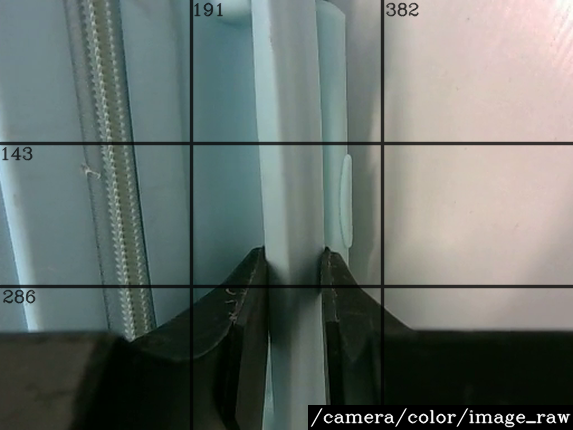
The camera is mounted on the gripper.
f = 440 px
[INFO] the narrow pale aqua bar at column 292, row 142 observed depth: 0.136m
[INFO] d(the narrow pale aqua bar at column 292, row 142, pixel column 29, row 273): 0.085m
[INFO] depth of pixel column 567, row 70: 0.140m
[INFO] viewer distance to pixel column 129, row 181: 0.142m
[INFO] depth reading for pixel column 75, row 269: 0.138m
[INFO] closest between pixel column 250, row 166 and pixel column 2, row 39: pixel column 2, row 39
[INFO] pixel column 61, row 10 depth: 0.125m
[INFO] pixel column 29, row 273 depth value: 0.130m
